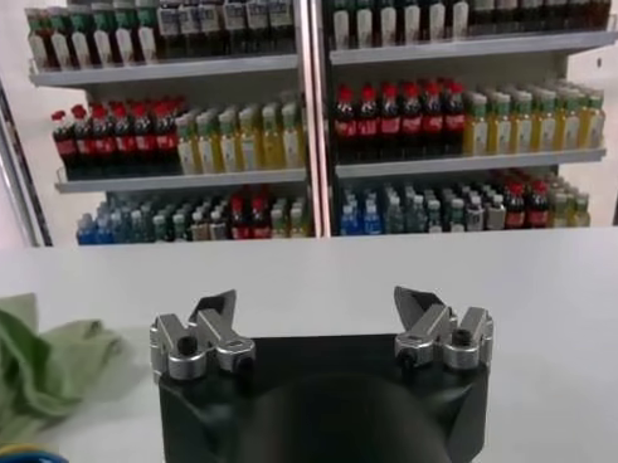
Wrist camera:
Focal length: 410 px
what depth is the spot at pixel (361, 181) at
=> 1.64 m
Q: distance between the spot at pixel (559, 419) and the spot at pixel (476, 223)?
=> 1.19 m
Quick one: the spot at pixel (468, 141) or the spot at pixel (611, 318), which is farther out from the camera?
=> the spot at pixel (468, 141)
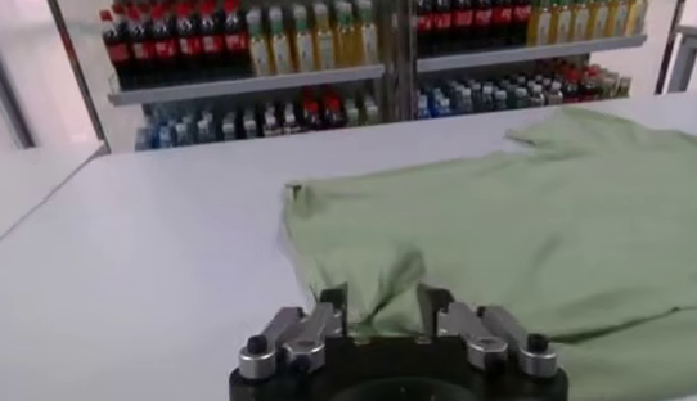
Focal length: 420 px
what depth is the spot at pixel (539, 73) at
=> 1.68 m
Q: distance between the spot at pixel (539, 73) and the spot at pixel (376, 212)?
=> 1.55 m
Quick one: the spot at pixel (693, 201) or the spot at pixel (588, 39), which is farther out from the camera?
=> the spot at pixel (588, 39)
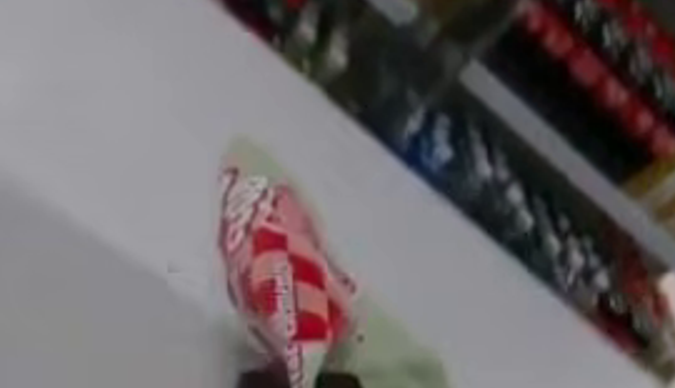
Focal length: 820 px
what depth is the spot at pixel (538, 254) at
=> 1.62 m
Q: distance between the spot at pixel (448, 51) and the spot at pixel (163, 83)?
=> 0.94 m
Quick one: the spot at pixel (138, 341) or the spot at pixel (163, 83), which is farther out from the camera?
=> the spot at pixel (163, 83)
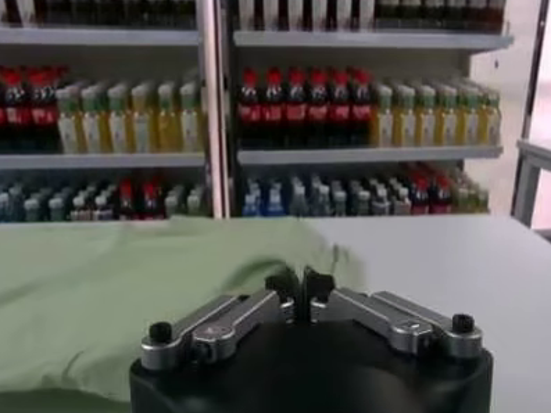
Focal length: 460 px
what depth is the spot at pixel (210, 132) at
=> 1.34 m
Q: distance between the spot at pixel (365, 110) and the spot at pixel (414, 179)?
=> 0.31 m
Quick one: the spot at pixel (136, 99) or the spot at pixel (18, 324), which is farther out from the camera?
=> the spot at pixel (136, 99)
